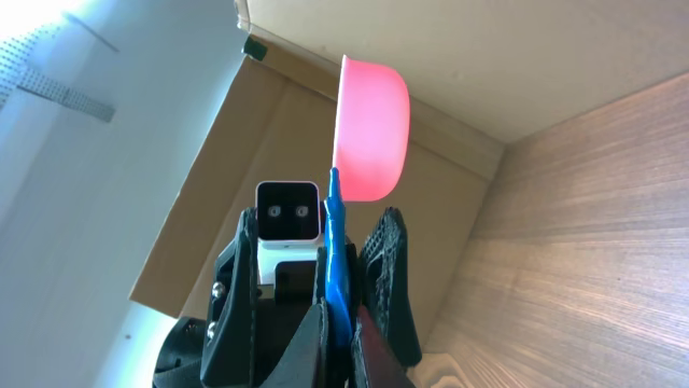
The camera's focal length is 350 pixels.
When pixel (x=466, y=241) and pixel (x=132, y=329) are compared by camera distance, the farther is pixel (x=132, y=329).
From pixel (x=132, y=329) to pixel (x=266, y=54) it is 200.0 cm.
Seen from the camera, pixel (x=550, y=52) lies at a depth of 57.7 cm.
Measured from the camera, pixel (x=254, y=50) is 91.9 cm away.
